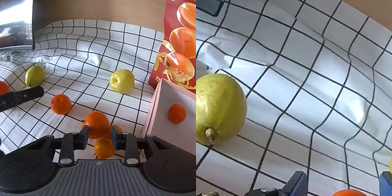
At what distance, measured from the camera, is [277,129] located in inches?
12.20

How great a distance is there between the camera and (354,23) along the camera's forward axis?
1.258ft

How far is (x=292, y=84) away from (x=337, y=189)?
13.9 centimetres

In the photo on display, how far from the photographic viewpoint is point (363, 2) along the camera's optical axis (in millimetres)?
372

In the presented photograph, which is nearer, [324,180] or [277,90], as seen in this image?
[324,180]

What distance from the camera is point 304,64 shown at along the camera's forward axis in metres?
0.349

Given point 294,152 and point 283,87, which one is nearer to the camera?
point 294,152

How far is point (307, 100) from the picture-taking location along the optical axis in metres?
0.327

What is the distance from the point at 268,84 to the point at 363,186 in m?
0.161

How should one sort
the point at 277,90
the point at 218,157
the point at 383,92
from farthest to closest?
the point at 383,92
the point at 277,90
the point at 218,157

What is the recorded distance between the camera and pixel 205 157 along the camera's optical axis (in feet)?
0.704

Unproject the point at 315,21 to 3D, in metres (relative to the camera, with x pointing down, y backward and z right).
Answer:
(-0.114, -0.389, 0.030)

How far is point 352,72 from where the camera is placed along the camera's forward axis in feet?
1.158

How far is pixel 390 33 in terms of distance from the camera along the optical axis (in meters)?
0.379

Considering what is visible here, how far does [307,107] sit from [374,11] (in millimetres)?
182

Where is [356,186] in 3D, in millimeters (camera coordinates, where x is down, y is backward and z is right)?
(96, -275, 66)

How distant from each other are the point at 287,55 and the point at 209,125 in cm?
17.7

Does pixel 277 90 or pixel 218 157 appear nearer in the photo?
pixel 218 157

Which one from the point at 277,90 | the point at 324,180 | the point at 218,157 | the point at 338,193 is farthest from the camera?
the point at 277,90

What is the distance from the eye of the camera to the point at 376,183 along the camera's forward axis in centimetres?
29.6

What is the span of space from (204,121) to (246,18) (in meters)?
0.191

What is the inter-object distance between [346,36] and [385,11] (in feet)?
0.234

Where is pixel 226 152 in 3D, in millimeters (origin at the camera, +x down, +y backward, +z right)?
(48, -232, -62)
